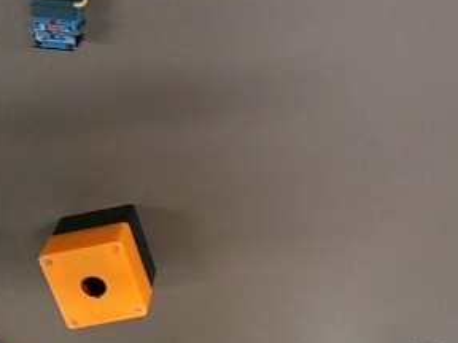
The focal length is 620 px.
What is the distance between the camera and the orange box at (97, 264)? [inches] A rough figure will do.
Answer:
20 in
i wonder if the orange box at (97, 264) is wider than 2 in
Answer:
yes
